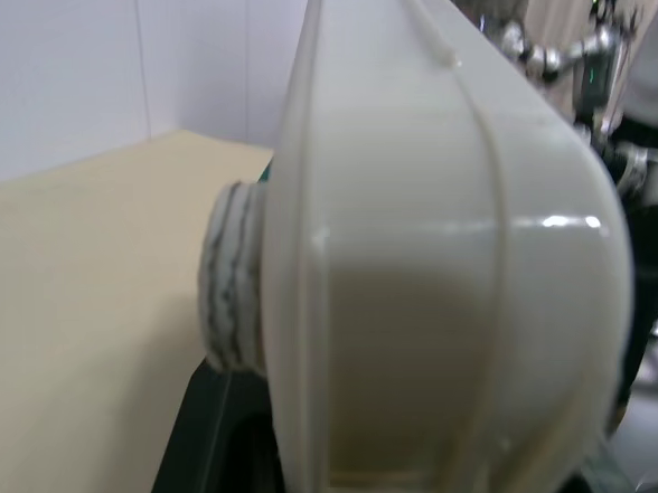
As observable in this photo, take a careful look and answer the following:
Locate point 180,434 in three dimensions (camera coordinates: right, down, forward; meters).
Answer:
(-0.021, 0.026, 0.061)

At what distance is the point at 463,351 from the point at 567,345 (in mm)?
15

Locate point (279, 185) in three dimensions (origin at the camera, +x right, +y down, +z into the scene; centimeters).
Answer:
(-0.7, -0.9, 6.3)

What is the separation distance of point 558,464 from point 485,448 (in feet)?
0.037

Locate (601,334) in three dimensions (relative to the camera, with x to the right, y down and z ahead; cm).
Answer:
(3.8, 1.2, 6.1)

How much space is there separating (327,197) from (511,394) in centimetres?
3.9

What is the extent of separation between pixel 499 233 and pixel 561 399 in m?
0.027

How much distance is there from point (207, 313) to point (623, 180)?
388 millimetres

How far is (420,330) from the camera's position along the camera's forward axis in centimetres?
6.0

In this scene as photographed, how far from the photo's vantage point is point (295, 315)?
0.060m

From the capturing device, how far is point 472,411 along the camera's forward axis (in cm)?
6.3

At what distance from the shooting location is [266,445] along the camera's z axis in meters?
0.063

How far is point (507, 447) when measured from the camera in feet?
0.214

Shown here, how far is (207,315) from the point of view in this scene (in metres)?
0.064

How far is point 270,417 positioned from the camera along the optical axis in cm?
6.4

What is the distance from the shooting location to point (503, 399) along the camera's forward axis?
0.063 metres

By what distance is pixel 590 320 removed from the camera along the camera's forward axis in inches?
2.38

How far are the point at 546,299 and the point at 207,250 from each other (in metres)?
0.049
